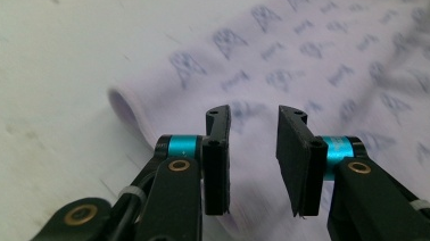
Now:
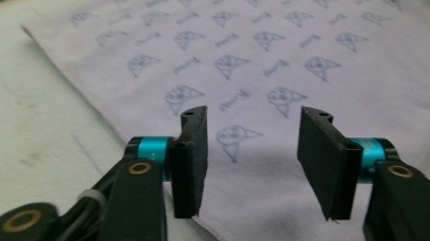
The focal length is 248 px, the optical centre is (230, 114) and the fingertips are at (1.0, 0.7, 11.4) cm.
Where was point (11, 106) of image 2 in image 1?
[0, 134]
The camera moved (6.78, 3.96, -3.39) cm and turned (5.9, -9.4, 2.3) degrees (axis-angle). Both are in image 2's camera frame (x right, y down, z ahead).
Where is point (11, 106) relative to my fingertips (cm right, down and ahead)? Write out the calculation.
Same point in image 1: (0, 134)
Lens distortion: small
Without the rotation = (0, 134) rotated by (-5.9, 9.4, -2.3) degrees = (65, 164)
Disparity in y = 164 - 106 = 58 px
Pixels from centre = 164 - 114 = 50 px
Depth = (focal length * move down - pixels from centre * move ahead) / disparity = (248 * 3.96 - 50 * (-3.39)) / 58 = (982.08 - (-169.5)) / 58 = 1151.58 / 58 = 19.9 cm
Right of the camera = (x - centre x) * depth / focal length = (11 - 230) * 19.9 / 248 = -17.6 cm
Down from the camera = (y - centre y) * depth / focal length = (106 - 114) * 19.9 / 248 = -0.6 cm
From the fingertips = (right, down, depth) - fingertips = (-17.6, -0.6, 19.9) - (1.0, 0.7, 11.4) = (-18.6, -1.3, 8.5) cm
If I closed now, would that point be between the fingertips? no
